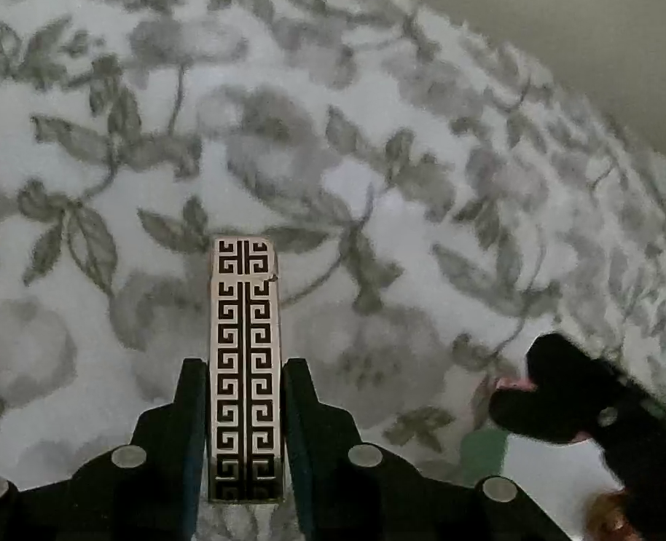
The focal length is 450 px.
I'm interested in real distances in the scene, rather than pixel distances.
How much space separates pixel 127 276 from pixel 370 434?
123 millimetres

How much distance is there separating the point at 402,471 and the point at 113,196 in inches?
6.44

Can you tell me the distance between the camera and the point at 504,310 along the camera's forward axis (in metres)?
0.231

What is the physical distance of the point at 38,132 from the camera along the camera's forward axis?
171 millimetres

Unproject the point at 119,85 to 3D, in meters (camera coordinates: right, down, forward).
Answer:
(-0.105, -0.095, 0.195)

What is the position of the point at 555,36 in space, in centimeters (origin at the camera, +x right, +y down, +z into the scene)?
(23.3, -22.1, 36.1)

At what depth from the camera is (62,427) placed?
0.140 meters

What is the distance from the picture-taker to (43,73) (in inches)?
7.16

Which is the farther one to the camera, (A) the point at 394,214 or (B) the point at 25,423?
(A) the point at 394,214

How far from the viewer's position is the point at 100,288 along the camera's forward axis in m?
0.162

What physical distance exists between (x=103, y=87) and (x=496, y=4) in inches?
13.61

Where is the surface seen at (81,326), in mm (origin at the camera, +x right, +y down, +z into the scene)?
(-97, 23, 155)

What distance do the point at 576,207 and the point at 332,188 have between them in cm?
19.6

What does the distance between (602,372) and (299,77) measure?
0.683 ft

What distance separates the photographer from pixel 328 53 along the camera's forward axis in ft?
0.828

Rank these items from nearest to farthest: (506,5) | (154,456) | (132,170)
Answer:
(154,456)
(132,170)
(506,5)

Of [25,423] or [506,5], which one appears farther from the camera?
[506,5]

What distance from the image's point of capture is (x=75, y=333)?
0.153m

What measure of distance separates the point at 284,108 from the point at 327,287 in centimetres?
9.9

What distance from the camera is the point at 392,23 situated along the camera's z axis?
0.287m

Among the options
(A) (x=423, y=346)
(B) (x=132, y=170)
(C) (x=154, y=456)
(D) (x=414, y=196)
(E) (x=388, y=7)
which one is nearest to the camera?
(C) (x=154, y=456)

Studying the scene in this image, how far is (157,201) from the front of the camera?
0.183 meters

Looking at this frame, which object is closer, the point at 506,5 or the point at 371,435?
the point at 371,435
